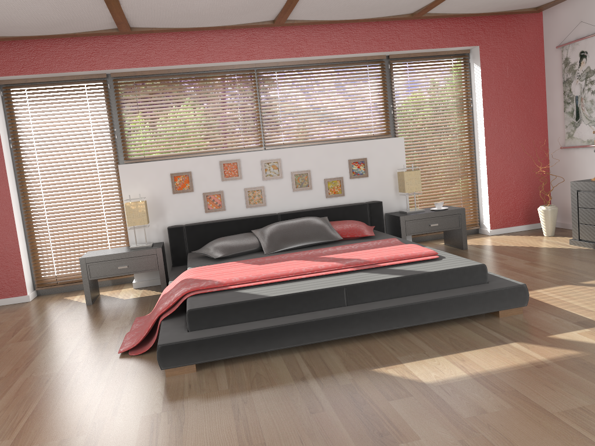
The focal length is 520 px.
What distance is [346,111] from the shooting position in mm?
5569

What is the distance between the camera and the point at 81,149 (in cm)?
505

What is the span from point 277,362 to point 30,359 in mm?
1642

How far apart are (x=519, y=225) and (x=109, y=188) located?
4524mm

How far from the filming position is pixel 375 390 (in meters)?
2.33

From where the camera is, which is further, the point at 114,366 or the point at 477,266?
the point at 477,266

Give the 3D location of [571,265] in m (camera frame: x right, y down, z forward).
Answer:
(2.21, 0.34, 4.16)

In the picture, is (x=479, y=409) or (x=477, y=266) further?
(x=477, y=266)

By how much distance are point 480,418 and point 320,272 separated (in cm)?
152

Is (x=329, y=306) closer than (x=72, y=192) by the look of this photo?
Yes

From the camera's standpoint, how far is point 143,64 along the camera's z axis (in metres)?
4.94

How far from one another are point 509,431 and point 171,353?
1.65m

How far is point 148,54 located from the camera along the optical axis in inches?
194

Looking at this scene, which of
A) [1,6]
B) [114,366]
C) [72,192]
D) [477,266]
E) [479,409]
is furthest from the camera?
[72,192]

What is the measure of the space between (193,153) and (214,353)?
2.95m

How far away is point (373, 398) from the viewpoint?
2254 mm

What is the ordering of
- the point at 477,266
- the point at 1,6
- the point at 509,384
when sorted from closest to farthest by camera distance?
1. the point at 509,384
2. the point at 477,266
3. the point at 1,6

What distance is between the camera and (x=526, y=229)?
5935 mm

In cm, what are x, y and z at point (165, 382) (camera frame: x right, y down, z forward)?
(-68, 83, 267)

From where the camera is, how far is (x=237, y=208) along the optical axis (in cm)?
515

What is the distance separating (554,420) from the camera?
1937mm

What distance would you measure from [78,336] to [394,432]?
8.32ft

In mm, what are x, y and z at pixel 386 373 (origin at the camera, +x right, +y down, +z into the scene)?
(429, 730, 2495)
